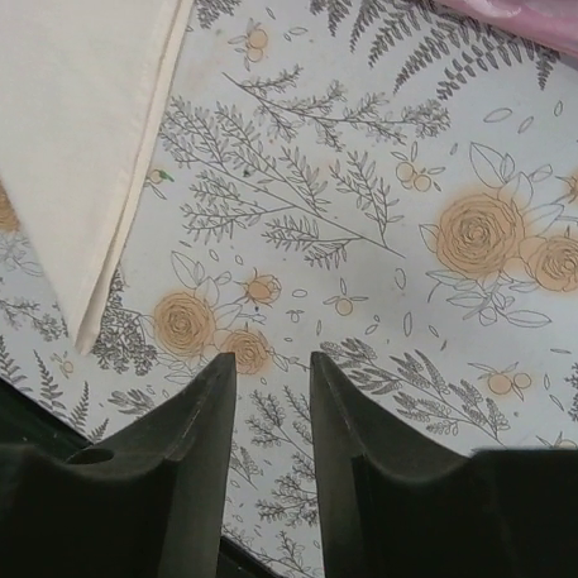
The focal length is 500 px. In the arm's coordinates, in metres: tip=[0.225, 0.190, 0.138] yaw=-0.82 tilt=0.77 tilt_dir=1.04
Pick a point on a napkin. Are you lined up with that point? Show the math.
Napkin: at (63, 72)
Where the gripper would land if lowered straight down: (338, 301)
Error right in the image ≈ -0.165 m
Error up in the image ≈ 0.131 m
Image right, in the arm's axes = (cos(yaw), sin(yaw)) = (cos(-0.82), sin(-0.82)) = (0.682, -0.731)
Image up, in the arm's axes = (-sin(yaw), cos(yaw)) = (0.731, 0.682)
Move = error right × image right + error up × image up = -0.165 × (0.682, -0.731) + 0.131 × (0.731, 0.682) = (-0.017, 0.210) m
Target = tip + move = (0.225, 0.190) + (-0.017, 0.210) = (0.208, 0.400) m
Distance to move = √((-0.017)² + 0.210²) = 0.211 m
Lined up (within 0.02 m)? 0.211 ≥ 0.02, so no
